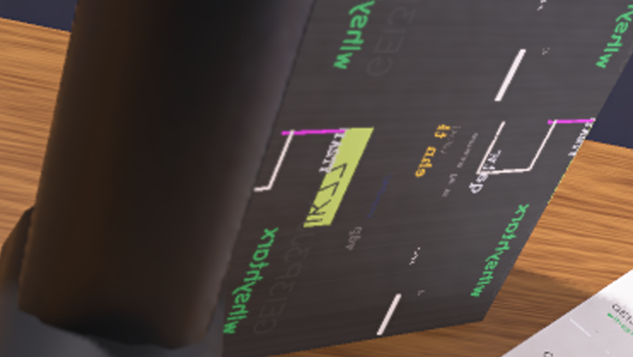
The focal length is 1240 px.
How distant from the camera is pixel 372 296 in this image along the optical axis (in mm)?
504

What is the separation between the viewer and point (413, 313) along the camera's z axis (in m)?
0.528

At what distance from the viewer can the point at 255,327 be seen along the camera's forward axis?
0.479 metres

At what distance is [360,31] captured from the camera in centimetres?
39.8

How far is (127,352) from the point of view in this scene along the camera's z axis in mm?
291

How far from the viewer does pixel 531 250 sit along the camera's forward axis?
619mm

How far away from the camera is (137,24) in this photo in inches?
9.66

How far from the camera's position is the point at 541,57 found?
0.452 metres

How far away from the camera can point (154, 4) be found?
0.241m
